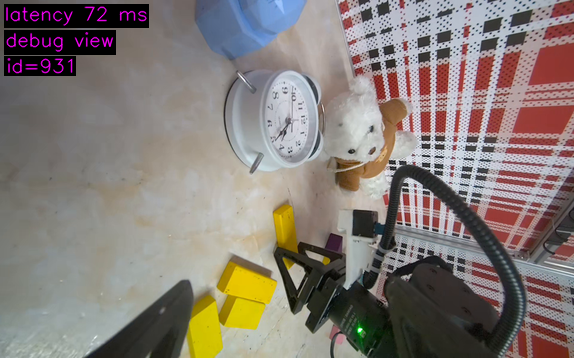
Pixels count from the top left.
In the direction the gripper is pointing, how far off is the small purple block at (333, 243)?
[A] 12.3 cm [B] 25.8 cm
[B] 25.8 cm
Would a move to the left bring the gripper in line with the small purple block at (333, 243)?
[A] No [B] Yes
[A] No
